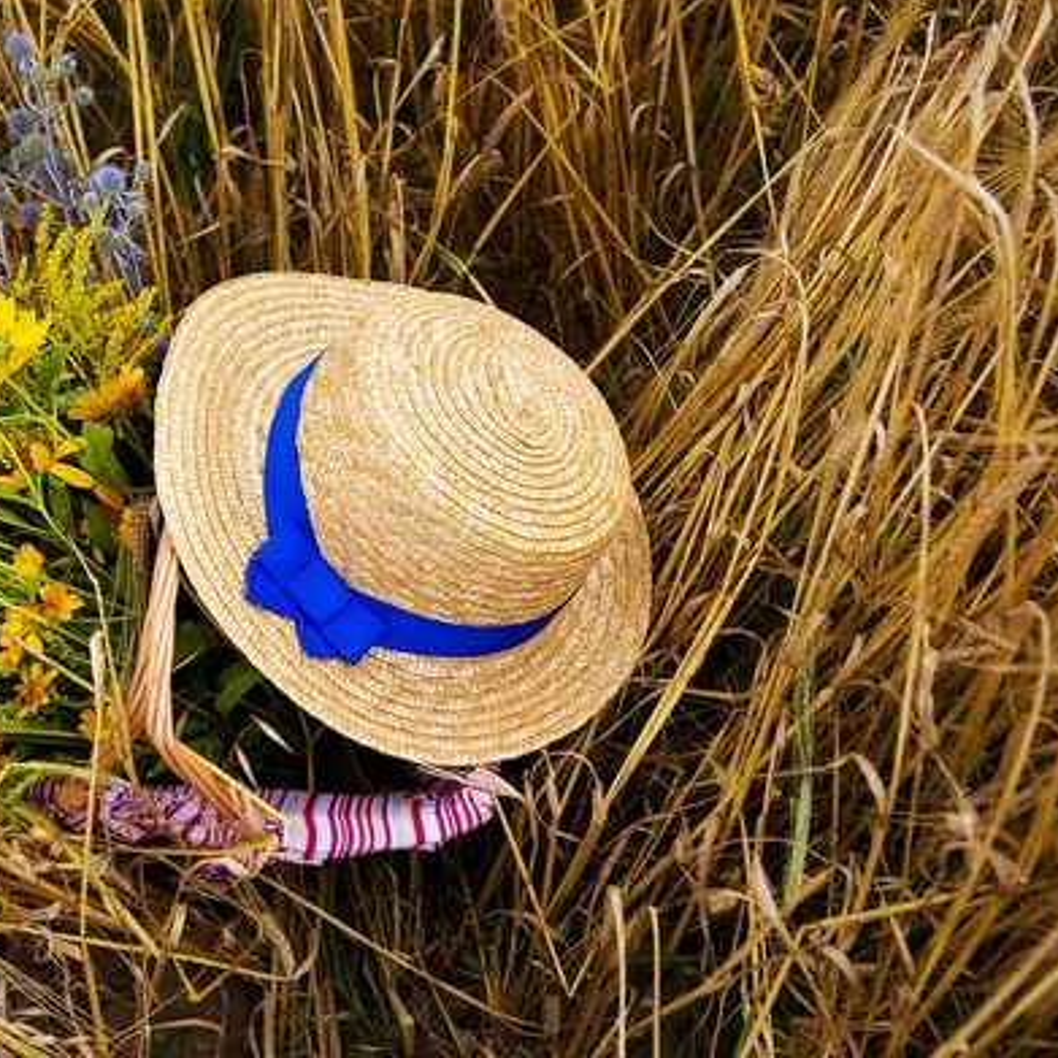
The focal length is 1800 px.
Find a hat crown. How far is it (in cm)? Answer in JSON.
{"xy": [458, 464], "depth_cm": 99.5}
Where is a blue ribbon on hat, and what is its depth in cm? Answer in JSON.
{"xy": [328, 591], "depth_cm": 103.5}
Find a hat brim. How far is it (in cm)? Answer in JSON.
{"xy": [231, 529], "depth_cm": 105.5}
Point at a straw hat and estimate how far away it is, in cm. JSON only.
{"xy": [404, 512], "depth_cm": 99.5}
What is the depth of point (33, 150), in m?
1.12
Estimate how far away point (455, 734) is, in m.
1.06
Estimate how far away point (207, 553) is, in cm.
103.7
